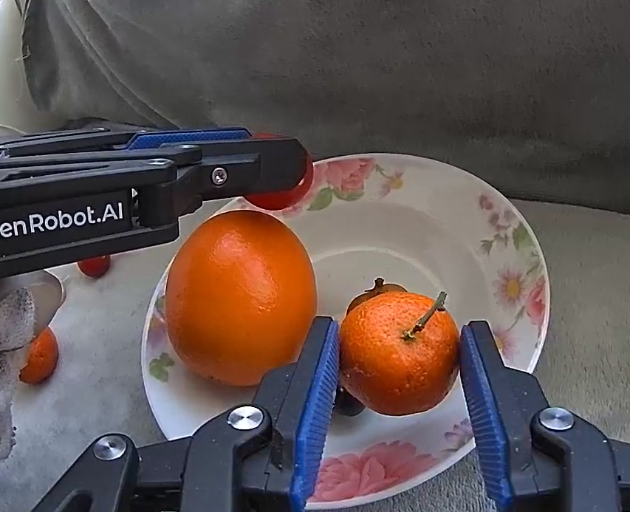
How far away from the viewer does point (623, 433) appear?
134 millimetres

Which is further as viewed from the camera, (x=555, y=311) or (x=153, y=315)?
(x=153, y=315)

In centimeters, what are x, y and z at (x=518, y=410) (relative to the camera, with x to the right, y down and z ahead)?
(3.8, 3.0, 7.7)

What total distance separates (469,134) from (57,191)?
0.676 ft

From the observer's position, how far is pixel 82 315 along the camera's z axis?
0.270 meters

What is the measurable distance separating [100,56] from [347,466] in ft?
1.175

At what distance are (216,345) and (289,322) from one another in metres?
0.029

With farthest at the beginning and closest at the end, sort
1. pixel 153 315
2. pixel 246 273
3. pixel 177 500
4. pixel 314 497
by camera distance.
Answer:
pixel 153 315, pixel 246 273, pixel 314 497, pixel 177 500

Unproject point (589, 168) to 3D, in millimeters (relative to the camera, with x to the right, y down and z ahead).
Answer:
(140, -44, 200)

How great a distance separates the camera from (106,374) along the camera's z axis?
0.232 metres

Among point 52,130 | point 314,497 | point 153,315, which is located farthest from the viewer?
point 52,130

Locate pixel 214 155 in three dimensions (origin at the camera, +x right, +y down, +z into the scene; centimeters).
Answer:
(-3.1, -3.0, 13.5)

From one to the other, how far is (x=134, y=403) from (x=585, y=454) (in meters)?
0.211

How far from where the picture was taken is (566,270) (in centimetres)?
19.2

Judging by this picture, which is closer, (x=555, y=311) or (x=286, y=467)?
(x=286, y=467)

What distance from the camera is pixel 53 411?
0.729 ft

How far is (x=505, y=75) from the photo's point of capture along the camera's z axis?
0.614 feet

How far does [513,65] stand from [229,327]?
0.544 feet

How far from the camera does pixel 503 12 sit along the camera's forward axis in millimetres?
162

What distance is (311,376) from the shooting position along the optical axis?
0.095m

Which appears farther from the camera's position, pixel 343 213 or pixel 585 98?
pixel 343 213

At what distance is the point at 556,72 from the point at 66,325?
1.044 feet

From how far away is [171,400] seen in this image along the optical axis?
17.8 centimetres
